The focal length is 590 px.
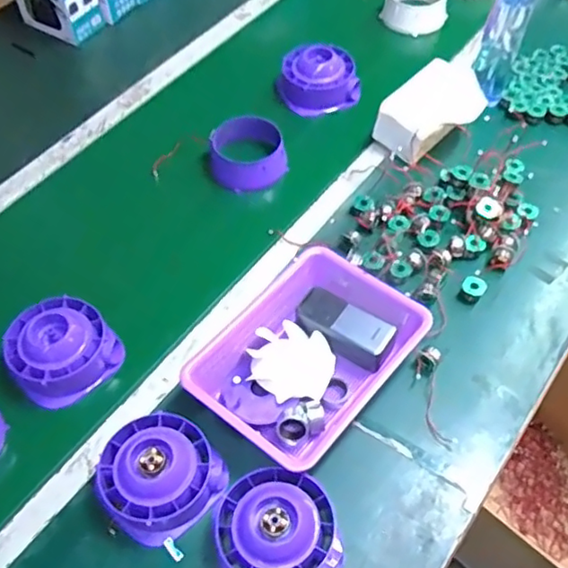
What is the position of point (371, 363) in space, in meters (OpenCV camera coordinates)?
(0.113, 0.105, 0.739)

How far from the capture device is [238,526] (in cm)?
59.8

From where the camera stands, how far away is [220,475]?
25.56 inches

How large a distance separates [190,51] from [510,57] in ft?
1.872

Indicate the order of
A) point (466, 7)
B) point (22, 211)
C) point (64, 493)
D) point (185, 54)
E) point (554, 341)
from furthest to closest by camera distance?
point (466, 7) > point (185, 54) > point (22, 211) > point (554, 341) > point (64, 493)

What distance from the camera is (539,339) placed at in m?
0.773

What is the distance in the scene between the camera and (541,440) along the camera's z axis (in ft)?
4.514

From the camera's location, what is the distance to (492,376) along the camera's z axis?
2.448 ft

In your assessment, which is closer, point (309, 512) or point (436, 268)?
point (309, 512)

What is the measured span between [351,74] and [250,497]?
2.492 ft

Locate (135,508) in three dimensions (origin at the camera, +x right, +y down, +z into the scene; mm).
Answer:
(-162, 248, 617)

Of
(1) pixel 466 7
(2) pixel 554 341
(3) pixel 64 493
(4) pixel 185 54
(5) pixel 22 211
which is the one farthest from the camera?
(1) pixel 466 7

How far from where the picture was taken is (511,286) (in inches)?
32.66

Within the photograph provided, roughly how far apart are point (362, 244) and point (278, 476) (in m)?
0.385

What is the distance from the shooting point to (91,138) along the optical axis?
1042mm

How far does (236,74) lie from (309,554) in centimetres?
105.4

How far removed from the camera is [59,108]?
1.150 m

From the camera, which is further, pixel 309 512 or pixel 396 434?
pixel 396 434

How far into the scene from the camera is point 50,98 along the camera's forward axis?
1145 mm

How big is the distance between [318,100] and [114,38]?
441 millimetres

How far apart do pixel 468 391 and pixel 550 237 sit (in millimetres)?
288

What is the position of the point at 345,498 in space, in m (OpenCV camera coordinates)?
(0.073, 0.257, 0.670)

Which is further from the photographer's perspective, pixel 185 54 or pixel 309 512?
pixel 185 54
